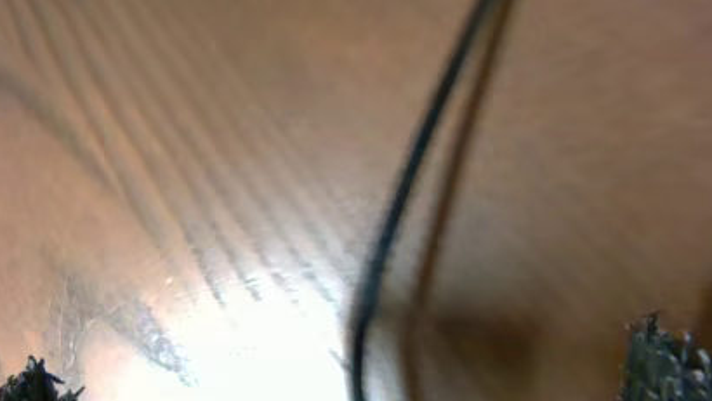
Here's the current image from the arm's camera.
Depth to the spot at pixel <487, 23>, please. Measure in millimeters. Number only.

148

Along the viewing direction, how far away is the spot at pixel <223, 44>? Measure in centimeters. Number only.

17.2

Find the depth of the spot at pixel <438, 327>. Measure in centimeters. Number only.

14.4

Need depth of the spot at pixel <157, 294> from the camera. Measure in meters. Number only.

0.170

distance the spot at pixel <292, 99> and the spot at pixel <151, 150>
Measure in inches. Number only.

2.0

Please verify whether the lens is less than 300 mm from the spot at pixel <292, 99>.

Yes.

